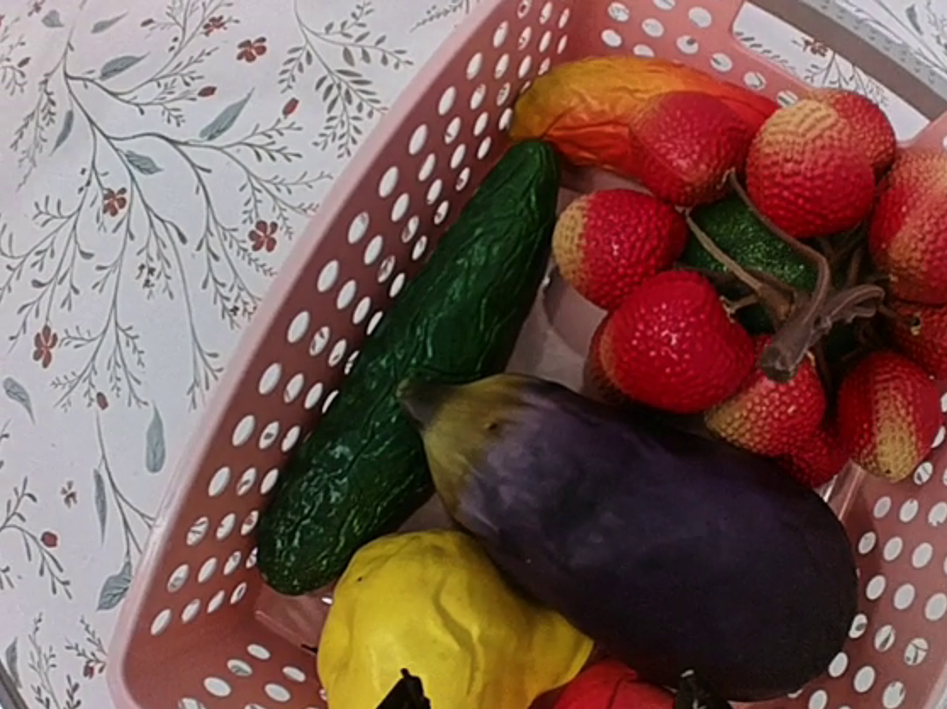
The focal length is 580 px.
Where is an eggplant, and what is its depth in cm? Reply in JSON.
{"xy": [666, 538], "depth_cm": 13.7}
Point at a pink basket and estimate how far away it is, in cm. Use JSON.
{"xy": [212, 677], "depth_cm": 14.1}
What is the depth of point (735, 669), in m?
0.137
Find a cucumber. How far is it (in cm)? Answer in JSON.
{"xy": [357, 479], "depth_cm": 16.0}
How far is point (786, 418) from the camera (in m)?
0.150
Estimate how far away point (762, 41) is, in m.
0.167
